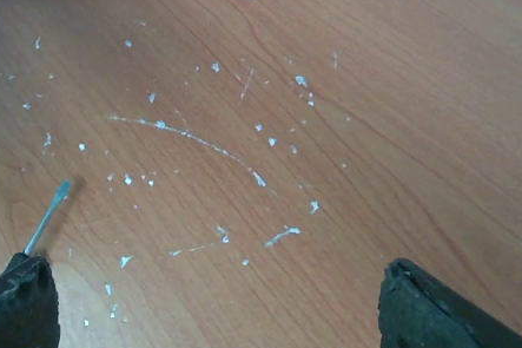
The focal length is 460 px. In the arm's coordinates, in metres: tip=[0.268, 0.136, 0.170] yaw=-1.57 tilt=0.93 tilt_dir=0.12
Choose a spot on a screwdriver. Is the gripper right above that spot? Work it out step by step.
Screwdriver: pixel (65, 185)
Going straight down, the gripper lands at: (267, 311)
Gap right in the image ≈ -0.124 m
Gap up in the image ≈ 0.075 m
Image right, in the arm's axes = (cos(yaw), sin(yaw)) = (cos(-1.57), sin(-1.57)) = (0.001, -1.000)
Image up, in the arm's axes = (-sin(yaw), cos(yaw)) = (1.000, 0.001)
Move = gap right × image right + gap up × image up = -0.124 × (0.001, -1.000) + 0.075 × (1.000, 0.001) = (0.075, 0.124) m
Goal = tip + move = (0.268, 0.136) + (0.075, 0.124) = (0.343, 0.260) m
Length of the move = √(0.075² + 0.124²) = 0.145 m
Lined up (within 0.02 m)? 0.145 ≥ 0.02, so no
